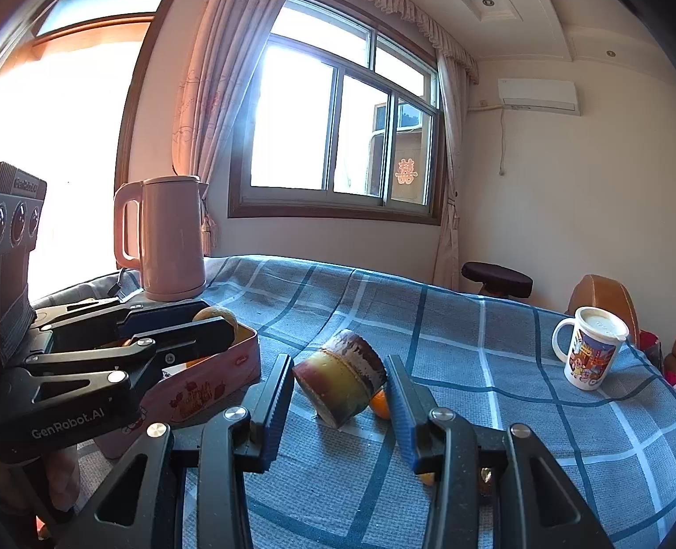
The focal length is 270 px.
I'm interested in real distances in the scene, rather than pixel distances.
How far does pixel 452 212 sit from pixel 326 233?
132.8cm

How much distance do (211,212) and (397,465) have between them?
121.3cm

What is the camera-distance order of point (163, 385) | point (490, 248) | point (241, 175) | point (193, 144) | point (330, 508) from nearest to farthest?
point (330, 508) < point (163, 385) < point (193, 144) < point (241, 175) < point (490, 248)

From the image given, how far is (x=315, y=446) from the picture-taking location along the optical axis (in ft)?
0.61

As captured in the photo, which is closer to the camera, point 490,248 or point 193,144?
point 193,144

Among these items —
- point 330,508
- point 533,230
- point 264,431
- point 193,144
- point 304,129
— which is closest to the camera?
point 264,431

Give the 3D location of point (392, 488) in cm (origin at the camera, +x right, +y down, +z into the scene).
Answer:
(4.0, 15.4, 14.8)

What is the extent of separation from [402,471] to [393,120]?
2.08 m

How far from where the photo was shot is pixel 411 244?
2.12 meters

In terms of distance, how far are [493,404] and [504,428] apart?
0.131ft

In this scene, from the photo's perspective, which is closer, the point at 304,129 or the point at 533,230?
the point at 304,129

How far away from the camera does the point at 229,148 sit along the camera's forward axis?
1089 millimetres

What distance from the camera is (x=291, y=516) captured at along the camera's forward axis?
0.395 feet

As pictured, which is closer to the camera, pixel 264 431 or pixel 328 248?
pixel 264 431

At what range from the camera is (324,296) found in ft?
1.50

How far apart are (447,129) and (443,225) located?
87.8cm

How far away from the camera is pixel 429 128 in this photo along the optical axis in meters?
2.07

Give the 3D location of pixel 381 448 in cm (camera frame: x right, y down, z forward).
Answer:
(3.7, 14.3, 18.8)

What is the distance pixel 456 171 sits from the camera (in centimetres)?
213.5

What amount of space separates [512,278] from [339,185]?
1.41 meters

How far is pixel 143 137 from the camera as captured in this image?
0.82 meters

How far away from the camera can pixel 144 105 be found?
76.2 cm

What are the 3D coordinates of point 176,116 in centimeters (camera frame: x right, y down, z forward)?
(-68.3, -69.1, 86.1)
